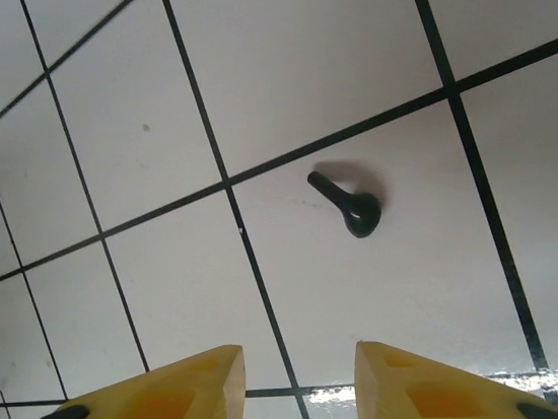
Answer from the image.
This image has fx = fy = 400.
How far off is the surface at x=252, y=342 from whoever took this picture? 190 mm.
Estimate the distance from the camera to the surface at x=486, y=324. 135 mm.
Checking: how far is the surface at x=69, y=189 from my camera right now? 244 mm.
depth from camera for the surface at x=20, y=75 250 mm.
distance from the surface at x=252, y=342 to the surface at x=111, y=272? 101 mm.
